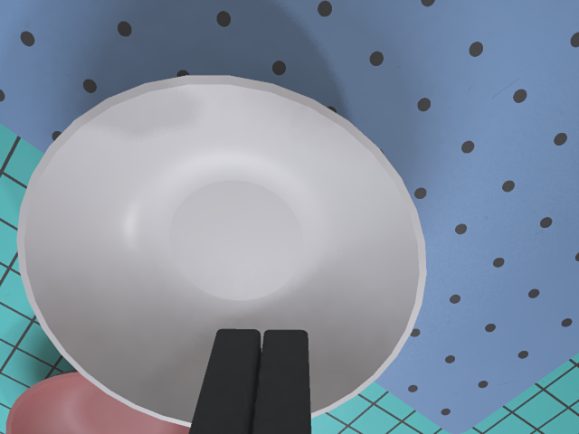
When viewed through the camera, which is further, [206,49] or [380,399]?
[380,399]

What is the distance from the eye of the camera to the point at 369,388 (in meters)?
0.253

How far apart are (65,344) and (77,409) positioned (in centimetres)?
10.2

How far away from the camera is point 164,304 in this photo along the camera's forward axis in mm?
218

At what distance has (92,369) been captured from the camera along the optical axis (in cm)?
19.2

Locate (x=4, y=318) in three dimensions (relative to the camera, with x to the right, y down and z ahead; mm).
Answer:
(-168, 60, 234)

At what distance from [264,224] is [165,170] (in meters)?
0.056

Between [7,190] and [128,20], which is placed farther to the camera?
[7,190]

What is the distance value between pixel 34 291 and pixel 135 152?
0.075m

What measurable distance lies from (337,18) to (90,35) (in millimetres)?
109

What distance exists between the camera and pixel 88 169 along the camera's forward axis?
0.169 meters

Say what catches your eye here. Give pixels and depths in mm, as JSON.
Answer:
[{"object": "bowl", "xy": [218, 240], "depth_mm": 208}]

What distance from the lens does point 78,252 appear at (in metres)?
0.188

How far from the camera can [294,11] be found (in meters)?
0.170

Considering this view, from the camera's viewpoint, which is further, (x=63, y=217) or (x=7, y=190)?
(x=7, y=190)

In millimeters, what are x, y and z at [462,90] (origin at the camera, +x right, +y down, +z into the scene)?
(80, -58, 182)

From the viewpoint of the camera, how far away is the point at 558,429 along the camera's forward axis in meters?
0.265

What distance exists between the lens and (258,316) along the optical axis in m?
0.225
